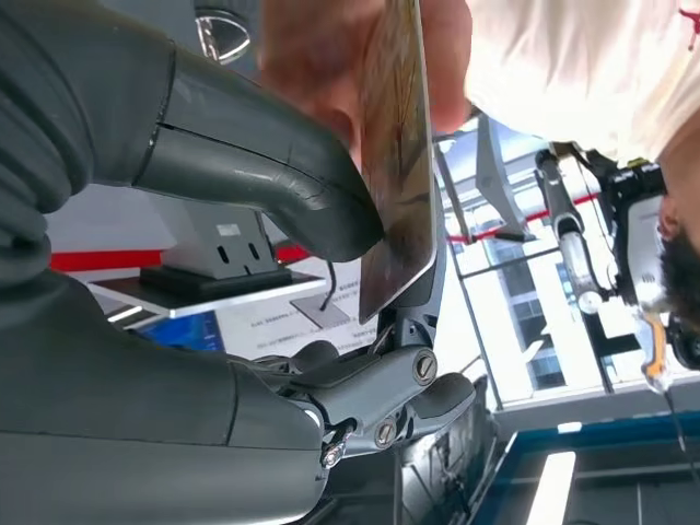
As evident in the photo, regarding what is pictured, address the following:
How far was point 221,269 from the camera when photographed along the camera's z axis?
1088 mm

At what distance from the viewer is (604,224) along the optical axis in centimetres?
172.3

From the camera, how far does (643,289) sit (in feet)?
5.064

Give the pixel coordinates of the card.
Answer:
(396, 163)

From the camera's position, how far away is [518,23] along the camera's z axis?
0.549 m

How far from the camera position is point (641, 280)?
1543 millimetres

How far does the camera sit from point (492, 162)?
3.566 metres

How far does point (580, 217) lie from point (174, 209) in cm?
139.8

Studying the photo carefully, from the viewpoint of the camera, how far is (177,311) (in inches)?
36.42

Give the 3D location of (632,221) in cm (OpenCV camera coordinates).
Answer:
(96.1, -13.9, 154.5)

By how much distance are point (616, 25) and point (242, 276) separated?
0.873 m

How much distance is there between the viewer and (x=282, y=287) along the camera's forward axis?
120.1 centimetres

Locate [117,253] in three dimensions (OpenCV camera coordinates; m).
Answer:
(-0.562, -0.022, 1.168)
